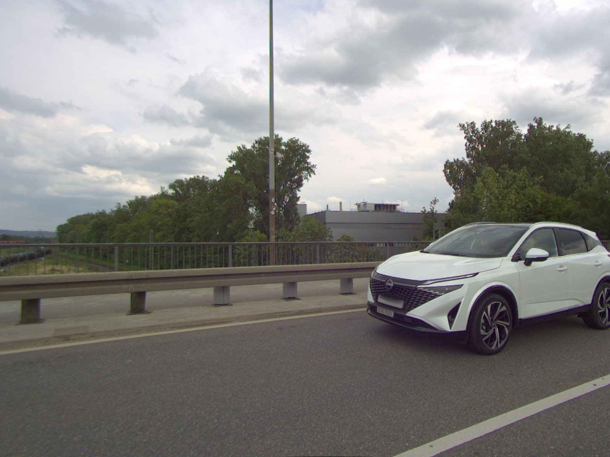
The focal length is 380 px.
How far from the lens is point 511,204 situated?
1996 inches

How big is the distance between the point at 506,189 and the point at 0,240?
57571 millimetres

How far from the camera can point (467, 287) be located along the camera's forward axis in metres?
4.46

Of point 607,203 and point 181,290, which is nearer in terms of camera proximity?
point 181,290

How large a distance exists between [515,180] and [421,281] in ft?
173

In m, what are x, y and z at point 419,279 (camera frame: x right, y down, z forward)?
(1.56, 0.67, 5.00)

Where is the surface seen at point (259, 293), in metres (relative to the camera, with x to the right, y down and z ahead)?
(-0.88, 1.23, 7.51)

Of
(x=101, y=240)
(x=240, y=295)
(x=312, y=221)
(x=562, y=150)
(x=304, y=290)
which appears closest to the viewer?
(x=240, y=295)

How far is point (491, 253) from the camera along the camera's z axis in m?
4.94

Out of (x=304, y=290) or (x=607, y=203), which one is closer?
(x=304, y=290)

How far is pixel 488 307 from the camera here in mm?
4393

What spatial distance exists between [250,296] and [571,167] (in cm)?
7808

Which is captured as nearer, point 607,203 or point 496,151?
point 607,203

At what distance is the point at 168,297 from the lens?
23.2 feet

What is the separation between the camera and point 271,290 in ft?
25.6

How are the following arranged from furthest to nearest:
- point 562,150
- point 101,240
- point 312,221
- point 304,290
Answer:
point 562,150, point 312,221, point 101,240, point 304,290

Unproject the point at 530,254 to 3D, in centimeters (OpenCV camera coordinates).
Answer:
(307, 35, 490)

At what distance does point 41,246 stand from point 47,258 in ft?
0.92

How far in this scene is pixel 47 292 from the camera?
5330mm

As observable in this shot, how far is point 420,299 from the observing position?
4.79m

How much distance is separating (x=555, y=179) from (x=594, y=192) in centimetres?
1547

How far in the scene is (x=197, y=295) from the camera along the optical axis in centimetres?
723

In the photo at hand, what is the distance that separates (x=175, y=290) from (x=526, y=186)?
2040 inches
